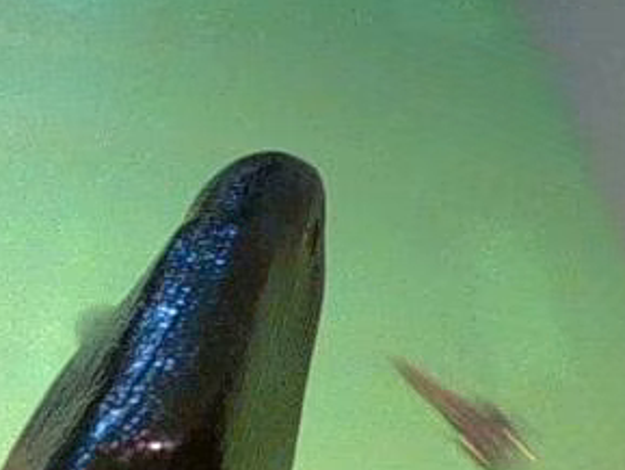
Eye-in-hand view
Tell me which of the point at (65, 401) and the point at (511, 364) is more distant from the lens.
A) the point at (65, 401)
B) the point at (511, 364)
B

Tell me which of the point at (280, 460) and the point at (455, 397) is more distant from the lens.
A) the point at (455, 397)
B) the point at (280, 460)
A

Tell me which of the point at (273, 289) and the point at (476, 384) is more distant from the lens.
A) the point at (476, 384)
B) the point at (273, 289)
A

Judging from the image, how far is the point at (455, 397) from the point at (511, 364)?
A) 2 cm
B) 11 cm
C) 3 cm
D) 6 cm
C

Depth to the point at (169, 390), please.
A) 7 cm
B) 2 cm
C) 12 cm
D) 4 cm
A

How far do you reckon the point at (476, 384) is from the point at (280, 460)?
A) 19 cm
B) 12 cm
C) 30 cm
D) 7 cm
C

